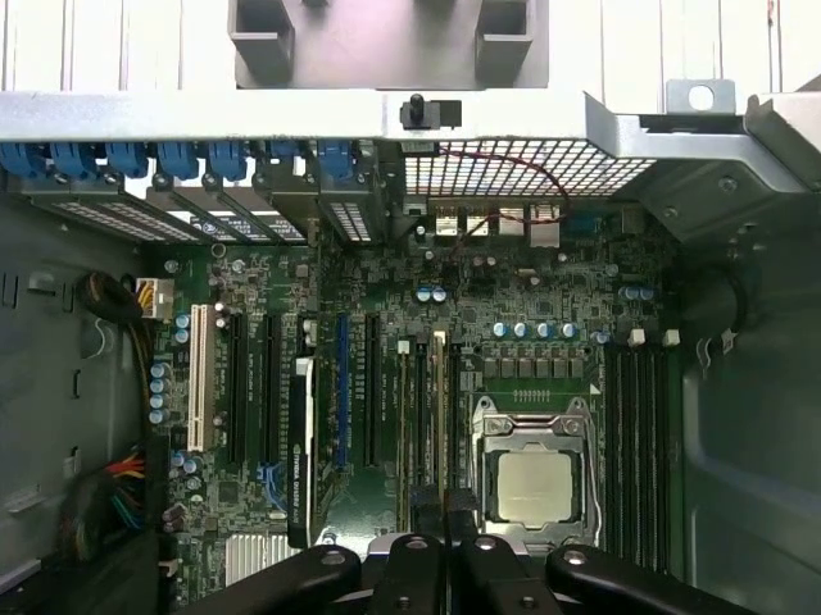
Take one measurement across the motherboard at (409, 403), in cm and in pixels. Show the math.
True span ≈ 30.9 cm
Endpoints: (153, 423), (666, 384)
Span in pixels = √((666 - 153)² + (423 - 384)²) = 514 px
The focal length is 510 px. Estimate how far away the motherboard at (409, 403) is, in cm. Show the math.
Distance = focal length · true span / span in pixels = 510 · 30.9 / 514 = 30.7 cm
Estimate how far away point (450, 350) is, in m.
0.30
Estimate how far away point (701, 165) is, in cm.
20.9
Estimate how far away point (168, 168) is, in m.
0.20
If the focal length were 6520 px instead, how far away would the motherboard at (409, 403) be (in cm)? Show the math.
Distance = focal length · true span / span in pixels = 6520 · 30.9 / 514 = 392.0 cm
